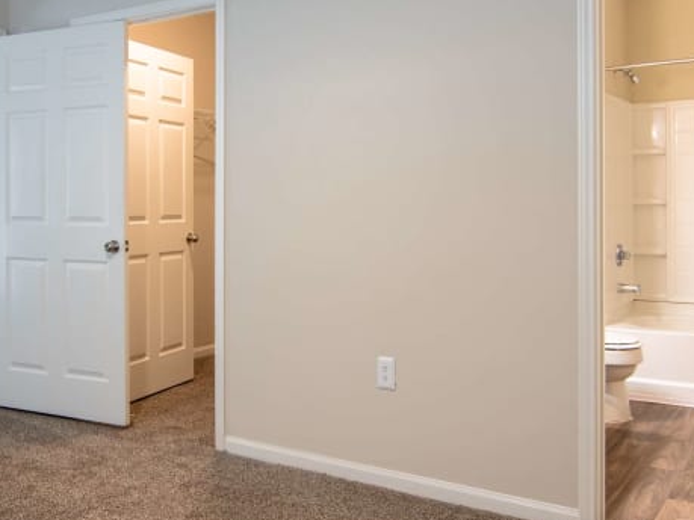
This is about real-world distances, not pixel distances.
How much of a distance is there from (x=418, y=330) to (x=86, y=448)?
1.59 metres

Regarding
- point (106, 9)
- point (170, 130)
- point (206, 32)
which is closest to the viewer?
point (106, 9)

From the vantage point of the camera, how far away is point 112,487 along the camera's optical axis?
10.2 ft

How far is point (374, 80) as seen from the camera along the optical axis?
10.6 ft

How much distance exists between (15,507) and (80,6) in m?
2.49

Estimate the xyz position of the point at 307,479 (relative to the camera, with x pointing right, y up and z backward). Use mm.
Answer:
(-160, -869, -3281)

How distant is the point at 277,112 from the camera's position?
11.4ft

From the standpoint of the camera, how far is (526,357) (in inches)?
117

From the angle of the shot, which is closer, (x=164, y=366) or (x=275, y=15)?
(x=275, y=15)

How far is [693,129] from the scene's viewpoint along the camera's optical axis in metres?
5.80

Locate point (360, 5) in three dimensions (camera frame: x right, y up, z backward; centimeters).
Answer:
(5, 99, -326)

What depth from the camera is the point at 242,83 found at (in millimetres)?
3563

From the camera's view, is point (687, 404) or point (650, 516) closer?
point (650, 516)

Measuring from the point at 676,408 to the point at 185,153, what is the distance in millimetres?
3142

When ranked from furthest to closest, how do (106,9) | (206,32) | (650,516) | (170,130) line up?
(206,32) → (170,130) → (106,9) → (650,516)

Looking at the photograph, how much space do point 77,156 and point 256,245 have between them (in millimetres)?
1147

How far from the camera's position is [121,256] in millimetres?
3930

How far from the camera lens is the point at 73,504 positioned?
290 centimetres

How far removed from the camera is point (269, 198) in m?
3.51

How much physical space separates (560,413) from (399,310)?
687mm

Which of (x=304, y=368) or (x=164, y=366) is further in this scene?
(x=164, y=366)

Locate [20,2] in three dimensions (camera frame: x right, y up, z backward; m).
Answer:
(-1.75, 1.38, -4.30)

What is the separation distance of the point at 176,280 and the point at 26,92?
1410 mm
